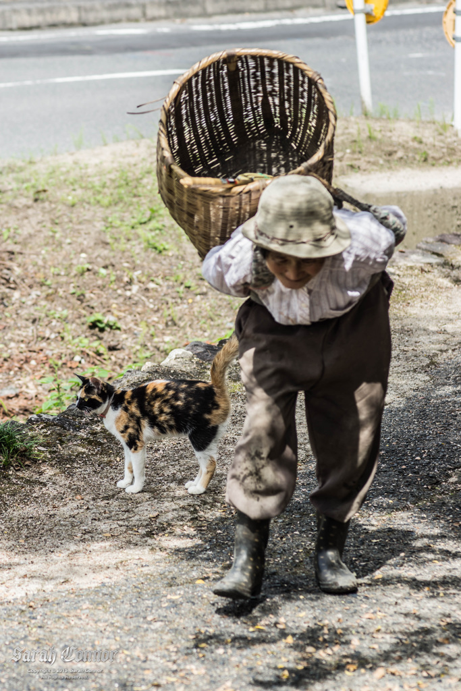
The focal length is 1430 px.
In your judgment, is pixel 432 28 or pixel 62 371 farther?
pixel 432 28

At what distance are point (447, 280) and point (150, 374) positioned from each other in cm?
397

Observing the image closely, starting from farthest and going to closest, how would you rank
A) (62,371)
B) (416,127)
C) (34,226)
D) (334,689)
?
(416,127) → (34,226) → (62,371) → (334,689)

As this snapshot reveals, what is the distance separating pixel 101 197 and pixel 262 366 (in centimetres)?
1094

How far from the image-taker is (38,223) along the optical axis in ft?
51.0

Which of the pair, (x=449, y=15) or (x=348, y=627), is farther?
(x=449, y=15)

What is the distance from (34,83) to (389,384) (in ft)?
46.7

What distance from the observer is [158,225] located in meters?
15.5

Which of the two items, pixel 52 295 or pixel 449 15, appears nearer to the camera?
pixel 52 295

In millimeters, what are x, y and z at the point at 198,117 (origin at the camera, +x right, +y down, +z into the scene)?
(-180, -1267, 7949)

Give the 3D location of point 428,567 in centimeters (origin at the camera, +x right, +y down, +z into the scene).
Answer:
(85, 95, 611)

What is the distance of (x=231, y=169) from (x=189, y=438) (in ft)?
5.68

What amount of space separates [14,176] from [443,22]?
564 centimetres

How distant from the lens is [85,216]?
1563cm

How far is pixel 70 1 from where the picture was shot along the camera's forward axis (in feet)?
109

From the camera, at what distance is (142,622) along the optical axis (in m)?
5.55

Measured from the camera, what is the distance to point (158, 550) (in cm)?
683

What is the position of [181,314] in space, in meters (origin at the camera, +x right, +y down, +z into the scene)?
(-0.48, -0.31, 13.95)

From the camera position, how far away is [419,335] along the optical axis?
37.9ft

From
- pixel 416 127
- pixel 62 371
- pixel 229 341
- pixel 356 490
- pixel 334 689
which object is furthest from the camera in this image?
pixel 416 127

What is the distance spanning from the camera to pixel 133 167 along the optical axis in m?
16.8

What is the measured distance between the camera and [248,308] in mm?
5473

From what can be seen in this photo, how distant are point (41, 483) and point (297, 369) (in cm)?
358
